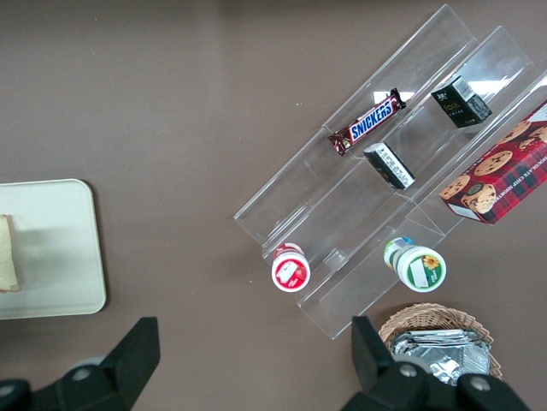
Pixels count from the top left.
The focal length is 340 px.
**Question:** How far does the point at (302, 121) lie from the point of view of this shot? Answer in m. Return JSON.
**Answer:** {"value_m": 0.608}

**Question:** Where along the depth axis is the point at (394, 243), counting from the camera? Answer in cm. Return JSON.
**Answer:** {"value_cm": 44.4}

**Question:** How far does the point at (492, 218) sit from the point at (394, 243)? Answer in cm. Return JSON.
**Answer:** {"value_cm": 11.3}

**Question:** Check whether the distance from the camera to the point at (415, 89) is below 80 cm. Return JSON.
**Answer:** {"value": true}

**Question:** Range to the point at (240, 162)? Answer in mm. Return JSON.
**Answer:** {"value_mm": 616}

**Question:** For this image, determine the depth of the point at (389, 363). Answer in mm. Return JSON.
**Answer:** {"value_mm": 105}

